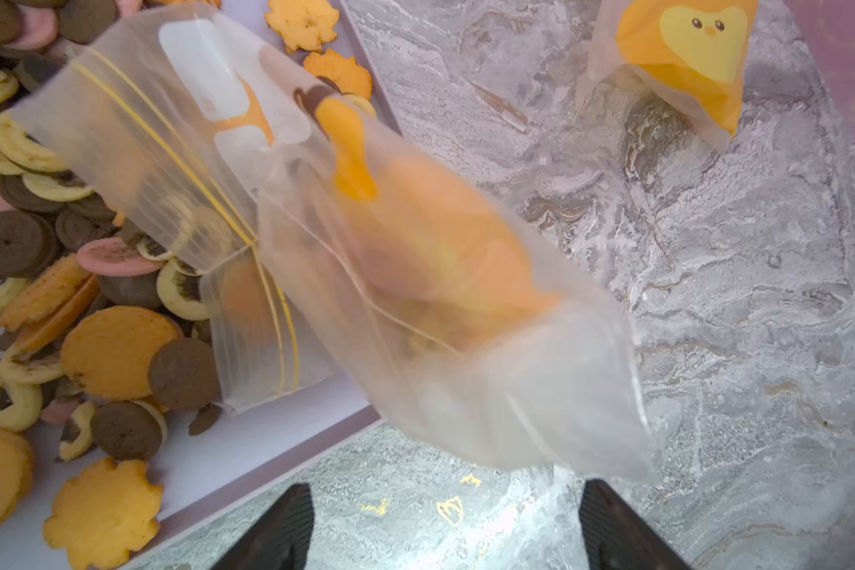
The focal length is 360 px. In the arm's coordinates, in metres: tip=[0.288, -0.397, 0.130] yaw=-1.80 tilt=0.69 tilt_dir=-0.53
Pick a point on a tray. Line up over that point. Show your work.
Tray: pixel (272, 450)
Where the gripper would land: (403, 427)
Error right in the picture ≈ -0.070 m
Error up in the picture ≈ -0.008 m
Picture right, in the arm's axes = (cos(yaw), sin(yaw)) = (cos(-1.80), sin(-1.80)) = (-0.227, -0.974)
Picture up, in the arm's axes = (-sin(yaw), cos(yaw)) = (0.974, -0.227)
Move = error right * picture right + error up * picture up = -0.070 * (-0.227, -0.974) + (-0.008) * (0.974, -0.227) = (0.008, 0.070) m
New position = tip + move = (0.288, -0.397) + (0.008, 0.070) = (0.296, -0.327) m
Distance to move = sqrt(0.008^2 + 0.070^2) = 0.070 m
Lined up before the move (within 0.02 m)? 0.070 >= 0.02, so no
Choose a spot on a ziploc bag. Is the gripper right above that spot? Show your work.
Ziploc bag: pixel (676, 33)
Where the gripper would land: (403, 427)
Error right in the picture ≈ 0.169 m
Error up in the picture ≈ 0.232 m
Picture right, in the arm's axes = (cos(yaw), sin(yaw)) = (cos(-1.80), sin(-1.80)) = (-0.227, -0.974)
Picture up, in the arm's axes = (-sin(yaw), cos(yaw)) = (0.974, -0.227)
Move = error right * picture right + error up * picture up = 0.169 * (-0.227, -0.974) + 0.232 * (0.974, -0.227) = (0.188, -0.217) m
New position = tip + move = (0.288, -0.397) + (0.188, -0.217) = (0.476, -0.614) m
Distance to move = sqrt(0.188^2 + (-0.217)^2) = 0.287 m
Lined up (within 0.02 m)? 0.287 >= 0.02, so no
